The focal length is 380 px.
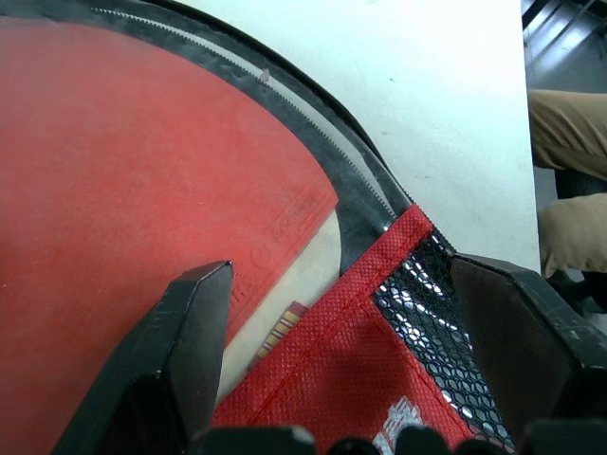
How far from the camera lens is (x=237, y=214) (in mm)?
123

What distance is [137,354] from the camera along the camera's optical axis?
0.201 feet

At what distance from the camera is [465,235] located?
0.152 meters

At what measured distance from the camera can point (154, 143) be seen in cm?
12.2

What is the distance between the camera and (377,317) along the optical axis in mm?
114

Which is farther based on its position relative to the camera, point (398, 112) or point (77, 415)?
point (398, 112)

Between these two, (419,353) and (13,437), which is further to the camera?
(419,353)

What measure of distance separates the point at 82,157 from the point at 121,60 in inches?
1.61

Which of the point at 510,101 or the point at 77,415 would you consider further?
the point at 510,101

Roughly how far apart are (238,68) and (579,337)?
12.9 centimetres

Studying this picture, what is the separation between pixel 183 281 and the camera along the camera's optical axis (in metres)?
0.082

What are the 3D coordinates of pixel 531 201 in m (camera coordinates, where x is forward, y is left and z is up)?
(0.178, -0.110, 0.014)

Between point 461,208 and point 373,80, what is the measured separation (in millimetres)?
77

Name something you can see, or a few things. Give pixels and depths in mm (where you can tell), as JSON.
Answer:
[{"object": "mesh", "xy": [427, 312]}, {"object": "red rubber", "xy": [113, 171], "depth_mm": 114}]

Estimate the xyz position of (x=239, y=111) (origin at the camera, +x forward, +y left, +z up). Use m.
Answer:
(0.134, 0.023, 0.042)

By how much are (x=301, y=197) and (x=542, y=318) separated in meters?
0.081

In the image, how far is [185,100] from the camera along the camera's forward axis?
13.1 centimetres

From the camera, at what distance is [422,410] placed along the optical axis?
0.102m
